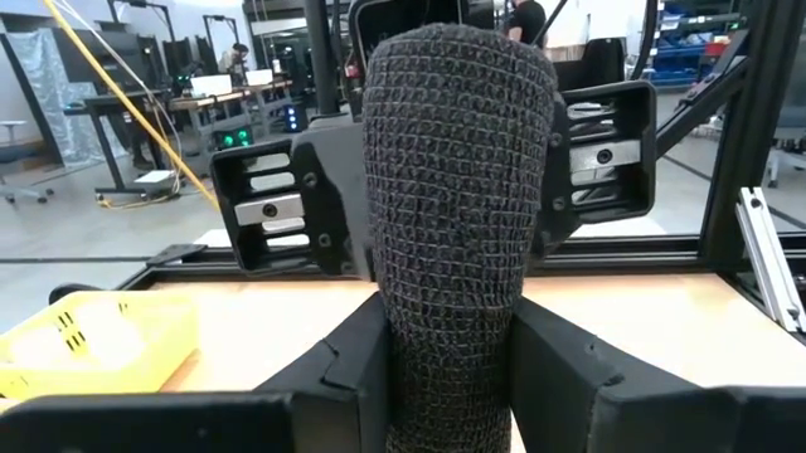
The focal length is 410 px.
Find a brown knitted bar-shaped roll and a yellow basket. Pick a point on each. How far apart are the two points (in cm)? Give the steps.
Brown knitted bar-shaped roll: pixel (460, 83), depth ≈ 7.5 cm
Yellow basket: pixel (110, 340), depth ≈ 39.9 cm
Offset across the image ≈ 33.2 cm
Depth offset = 39.9 - 7.5 = 32.4 cm
Total distance = sqrt(offset across the image^2 + depth offset^2) = sqrt(33.2^2 + 32.4^2) = 46.4 cm
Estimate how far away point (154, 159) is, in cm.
418.2
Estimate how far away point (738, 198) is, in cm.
46.2
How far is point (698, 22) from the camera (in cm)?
493.2
